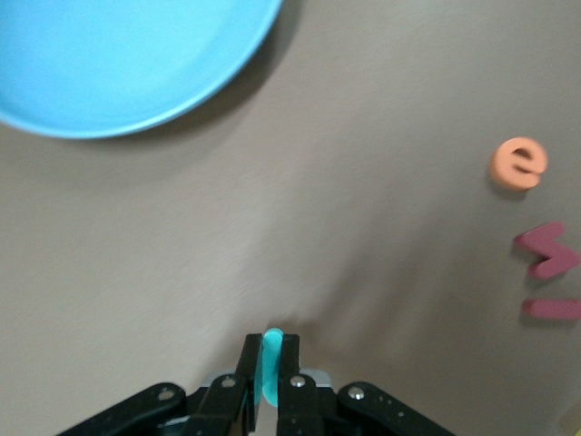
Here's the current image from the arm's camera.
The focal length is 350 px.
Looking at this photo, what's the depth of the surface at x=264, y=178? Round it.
approximately 0.19 m
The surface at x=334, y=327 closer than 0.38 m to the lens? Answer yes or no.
yes
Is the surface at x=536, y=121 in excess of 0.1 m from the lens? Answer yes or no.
yes
